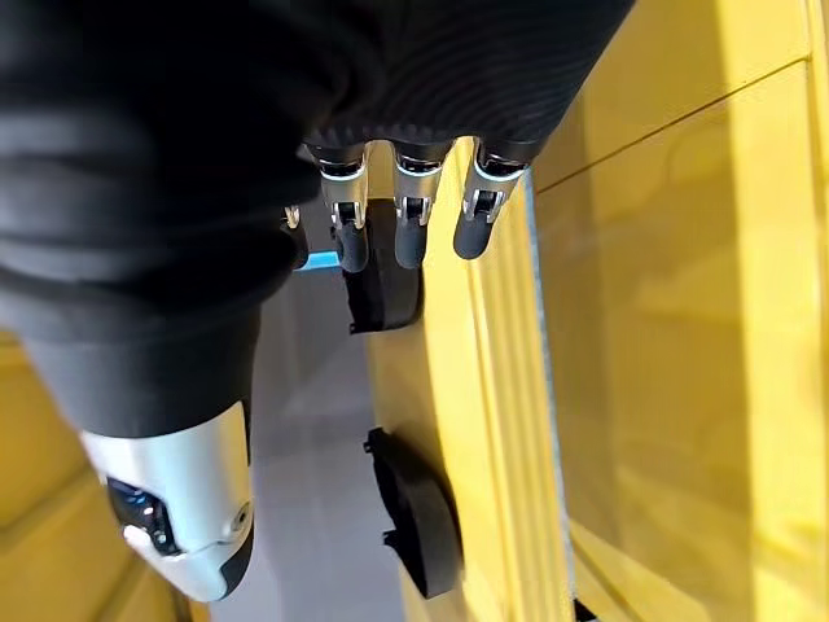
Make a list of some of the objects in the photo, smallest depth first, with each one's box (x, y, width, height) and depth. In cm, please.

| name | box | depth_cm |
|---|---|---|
| black plastic part | [220, 520, 34, 77] | 8.2 |
| black plastic part | [453, 211, 41, 48] | 16.0 |
| black plastic part | [335, 222, 34, 51] | 17.1 |
| black plastic part | [395, 218, 32, 52] | 17.2 |

